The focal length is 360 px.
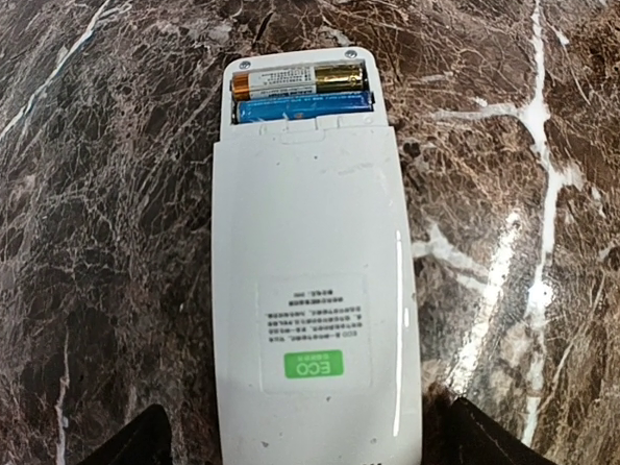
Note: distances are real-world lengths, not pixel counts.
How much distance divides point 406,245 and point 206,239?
0.063 meters

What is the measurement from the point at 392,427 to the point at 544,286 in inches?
2.71

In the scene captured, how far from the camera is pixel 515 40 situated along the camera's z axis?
12.3 cm

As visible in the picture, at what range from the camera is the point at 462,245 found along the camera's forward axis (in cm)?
10.7

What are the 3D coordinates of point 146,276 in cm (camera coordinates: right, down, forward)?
(-5.6, 1.5, 11.3)

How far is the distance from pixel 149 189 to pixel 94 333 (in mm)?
57

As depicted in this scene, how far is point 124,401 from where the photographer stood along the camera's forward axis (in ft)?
0.340

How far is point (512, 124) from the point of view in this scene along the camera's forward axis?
0.376ft

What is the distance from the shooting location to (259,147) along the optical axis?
0.335ft

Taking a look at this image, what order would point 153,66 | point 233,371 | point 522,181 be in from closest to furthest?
point 233,371 < point 522,181 < point 153,66

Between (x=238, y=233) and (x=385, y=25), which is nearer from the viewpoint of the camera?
(x=238, y=233)

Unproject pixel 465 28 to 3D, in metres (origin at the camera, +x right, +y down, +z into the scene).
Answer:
(0.066, -0.086, 0.125)

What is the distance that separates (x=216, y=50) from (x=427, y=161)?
9.5 centimetres

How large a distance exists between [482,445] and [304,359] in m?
0.050

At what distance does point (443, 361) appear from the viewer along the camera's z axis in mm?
100

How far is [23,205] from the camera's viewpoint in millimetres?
125

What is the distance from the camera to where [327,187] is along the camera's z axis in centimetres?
9.7

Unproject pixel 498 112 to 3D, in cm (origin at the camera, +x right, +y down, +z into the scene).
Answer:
(7.1, -4.5, 11.6)

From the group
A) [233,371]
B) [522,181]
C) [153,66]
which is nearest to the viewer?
[233,371]

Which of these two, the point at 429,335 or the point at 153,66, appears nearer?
the point at 429,335

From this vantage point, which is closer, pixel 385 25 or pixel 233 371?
pixel 233 371

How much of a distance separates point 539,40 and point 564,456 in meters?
0.169

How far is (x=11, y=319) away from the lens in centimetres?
11.4
